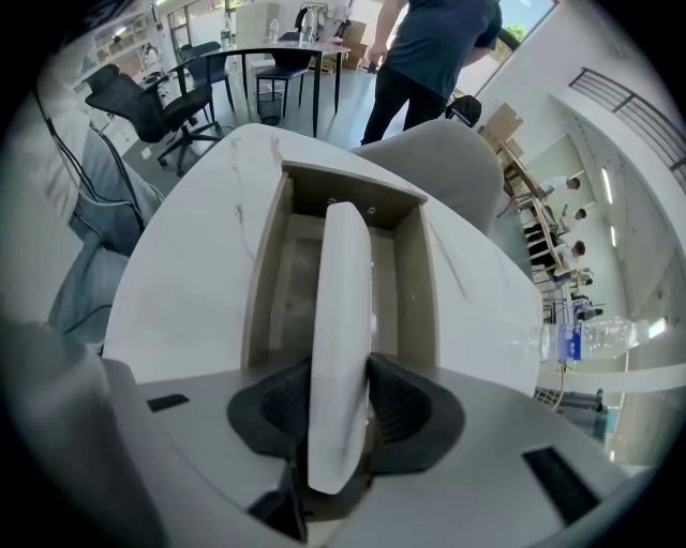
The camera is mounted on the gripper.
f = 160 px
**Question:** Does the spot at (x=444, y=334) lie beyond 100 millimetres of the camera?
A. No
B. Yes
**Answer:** B.

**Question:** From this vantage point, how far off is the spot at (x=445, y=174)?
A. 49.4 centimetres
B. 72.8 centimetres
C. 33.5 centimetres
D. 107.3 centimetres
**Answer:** C.

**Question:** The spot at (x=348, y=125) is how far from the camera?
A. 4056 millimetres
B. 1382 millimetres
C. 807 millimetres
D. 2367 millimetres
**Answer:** B.

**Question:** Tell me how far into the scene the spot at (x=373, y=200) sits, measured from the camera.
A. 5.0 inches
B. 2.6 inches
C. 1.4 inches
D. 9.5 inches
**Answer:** A.

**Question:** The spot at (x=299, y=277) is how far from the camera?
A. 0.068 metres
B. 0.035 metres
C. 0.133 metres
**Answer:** C.

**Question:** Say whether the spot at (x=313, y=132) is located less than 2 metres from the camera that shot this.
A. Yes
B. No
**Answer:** A.

